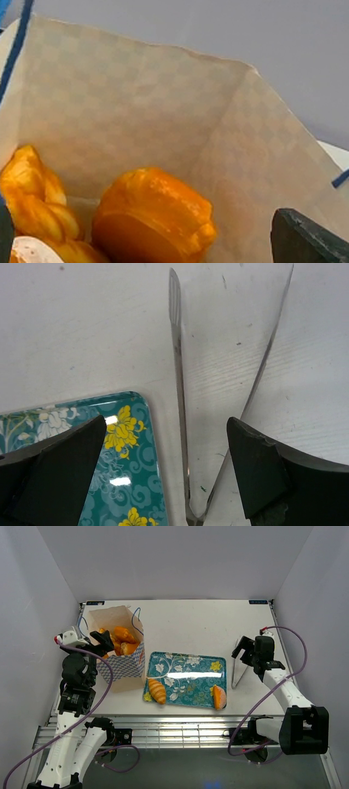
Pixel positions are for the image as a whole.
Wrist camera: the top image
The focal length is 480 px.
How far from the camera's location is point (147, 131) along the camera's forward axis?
38.5 centimetres

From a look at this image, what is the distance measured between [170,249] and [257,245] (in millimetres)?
70

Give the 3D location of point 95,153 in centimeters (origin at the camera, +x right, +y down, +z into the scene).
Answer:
(-6.7, 1.9, 40.1)

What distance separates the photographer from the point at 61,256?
36.9 cm

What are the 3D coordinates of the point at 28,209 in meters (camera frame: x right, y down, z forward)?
(-0.113, 0.060, 0.358)

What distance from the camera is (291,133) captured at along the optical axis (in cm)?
31.8

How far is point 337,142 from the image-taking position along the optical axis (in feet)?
2.632

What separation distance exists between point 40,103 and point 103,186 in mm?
110

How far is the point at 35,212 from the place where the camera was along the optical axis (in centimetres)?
36.1

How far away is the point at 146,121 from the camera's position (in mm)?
378

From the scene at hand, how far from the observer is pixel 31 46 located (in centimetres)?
32.6

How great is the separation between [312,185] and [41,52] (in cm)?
20.2

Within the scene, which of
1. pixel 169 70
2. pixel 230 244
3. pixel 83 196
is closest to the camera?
pixel 169 70

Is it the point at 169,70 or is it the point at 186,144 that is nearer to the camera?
the point at 169,70

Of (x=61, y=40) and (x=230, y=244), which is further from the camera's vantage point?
(x=230, y=244)

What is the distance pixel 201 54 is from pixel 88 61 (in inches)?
3.07

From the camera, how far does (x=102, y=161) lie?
0.409 m
